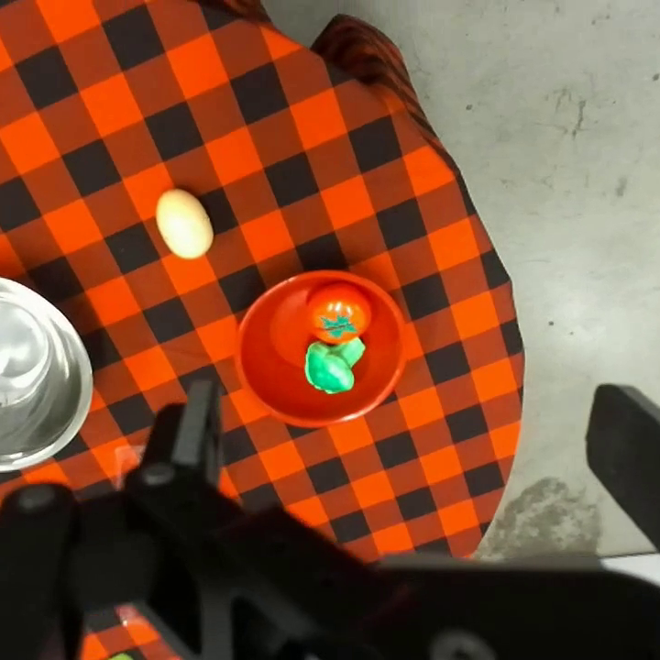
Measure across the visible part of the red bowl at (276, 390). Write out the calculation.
Physical span ~ 14.9 cm
Edges: (273, 288), (376, 406)
Apparent span = sqrt((376 - 273)**2 + (406 - 288)**2) = 157 px
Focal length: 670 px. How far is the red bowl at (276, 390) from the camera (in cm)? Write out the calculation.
Depth = focal length * physical span / apparent span = 670 * 14.9 / 157 = 63.6 cm
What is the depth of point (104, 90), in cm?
57.1
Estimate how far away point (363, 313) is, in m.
0.63
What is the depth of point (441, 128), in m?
1.31
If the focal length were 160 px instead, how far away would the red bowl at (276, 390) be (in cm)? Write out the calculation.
Depth = focal length * physical span / apparent span = 160 * 14.9 / 157 = 15.2 cm
